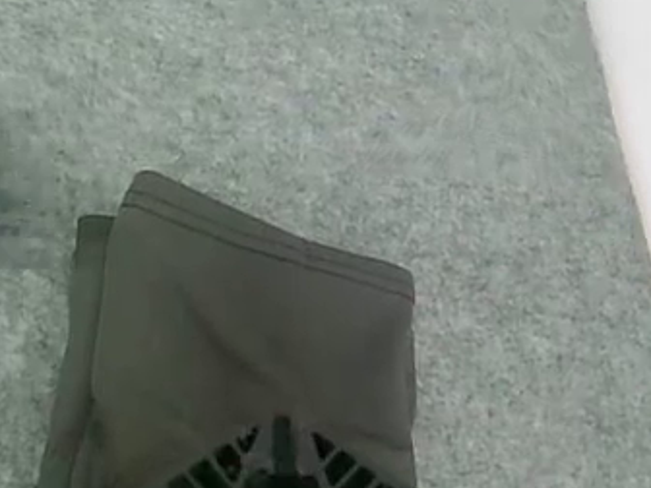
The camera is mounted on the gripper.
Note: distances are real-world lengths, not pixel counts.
Operator: How far is the spot at pixel 646,239 from the spot at pixel 473,452? Answer in a sentence.
Robot: The actual distance between the spot at pixel 646,239 and the spot at pixel 473,452 is close to 22.3 cm.
Operator: How much is the distance from the spot at pixel 648,335 to the spot at pixel 256,148? Answer in a sentence.
Robot: Taking depth into account, the spot at pixel 648,335 and the spot at pixel 256,148 are 27.2 cm apart.
Operator: Is the spot at pixel 646,239 more in the foreground than the spot at pixel 194,39?
Robot: No
Operator: what is distance of the spot at pixel 473,452 to the camera
Answer in a sentence.
Robot: The spot at pixel 473,452 lies at roughly 44.2 cm from the camera.
Operator: is the spot at pixel 256,148 further away than 89 cm from cam
Robot: No
